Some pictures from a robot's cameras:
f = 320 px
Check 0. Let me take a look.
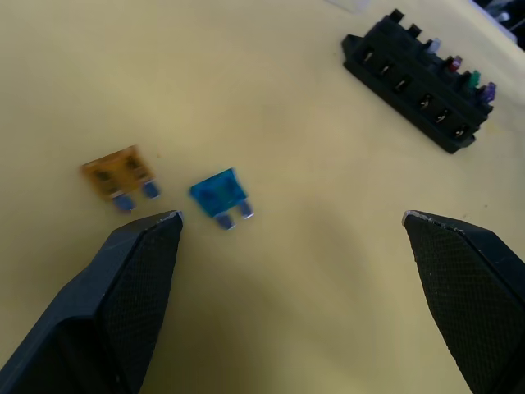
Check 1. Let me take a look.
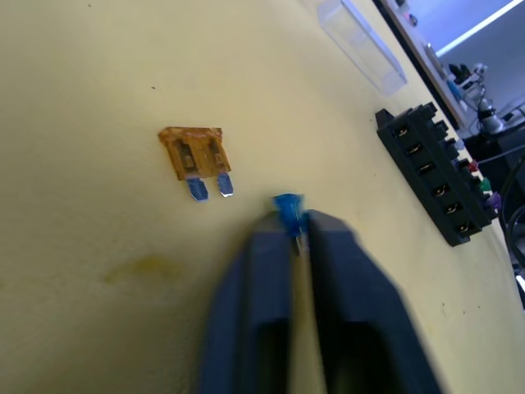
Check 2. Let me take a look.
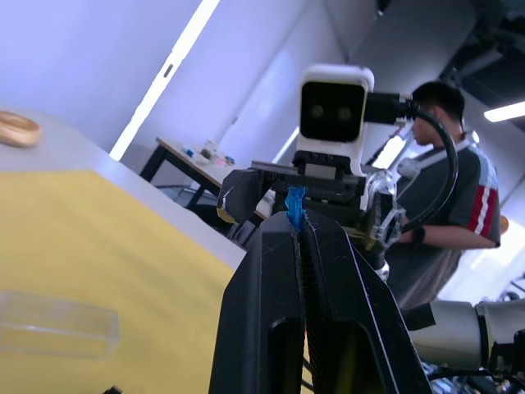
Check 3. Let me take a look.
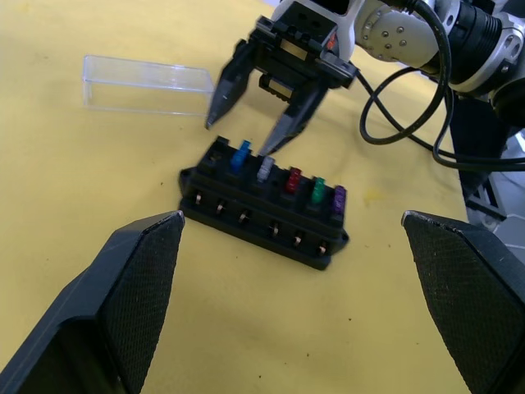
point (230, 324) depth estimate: 160 millimetres
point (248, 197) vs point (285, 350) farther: Point (248, 197)
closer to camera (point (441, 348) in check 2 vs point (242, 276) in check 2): Point (242, 276) in check 2
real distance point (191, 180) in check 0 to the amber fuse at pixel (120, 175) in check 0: 23 millimetres
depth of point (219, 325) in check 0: 93 millimetres
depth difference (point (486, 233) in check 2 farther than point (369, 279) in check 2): 947 millimetres
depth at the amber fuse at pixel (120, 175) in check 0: 99 millimetres
